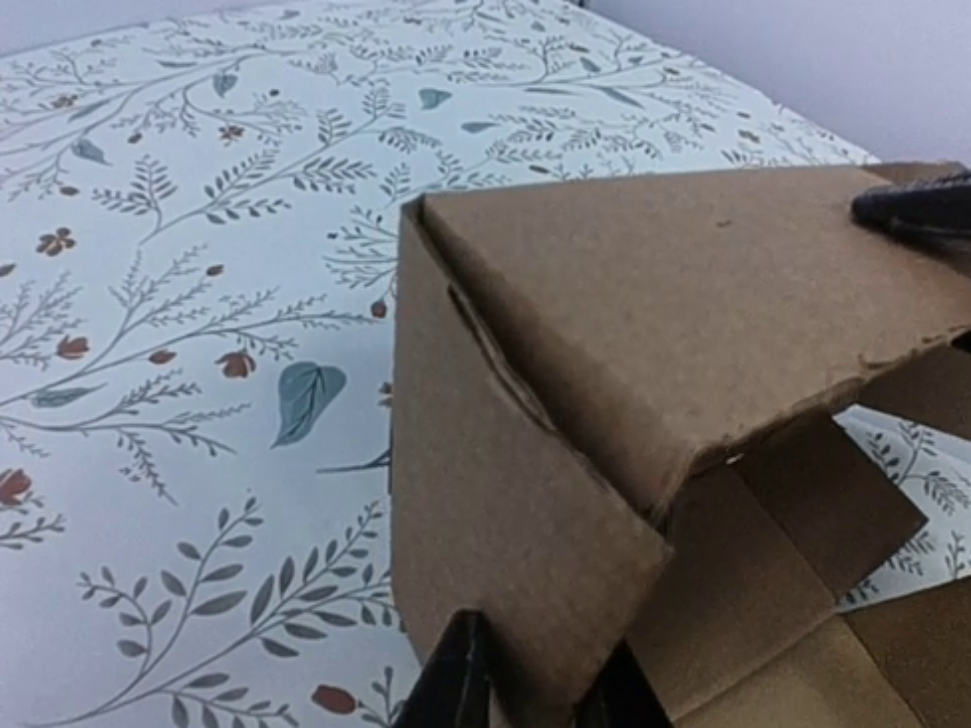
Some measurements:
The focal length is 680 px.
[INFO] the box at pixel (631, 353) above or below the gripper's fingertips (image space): above
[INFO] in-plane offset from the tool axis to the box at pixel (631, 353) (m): 0.009 to the right, 0.055 up
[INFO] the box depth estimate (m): 0.062
